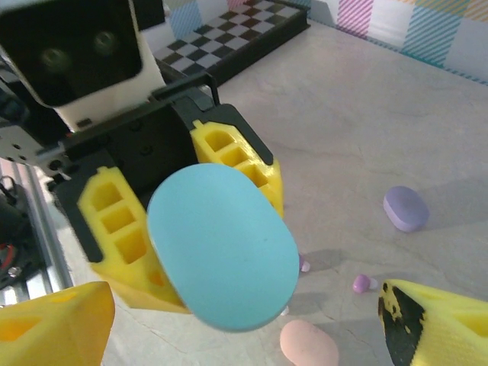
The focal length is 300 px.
Is the pale blue charging case at x=229, y=252 on the gripper's line, within 1in?
yes

Tell me the horizontal and vertical moves to align the end effector with the pink case at x=309, y=345. Answer in inches. A rough figure will do.
right by 3in and down by 8in

How far in front of the tool tip does the lilac earbud at x=362, y=284 sit along the tool axis, ignoring sideways offset, in inches? A rough figure will do.
7in

How far in front of the end effector tip, along its axis, is the lilac case at x=404, y=208, in inches? A rough figure will do.
10in

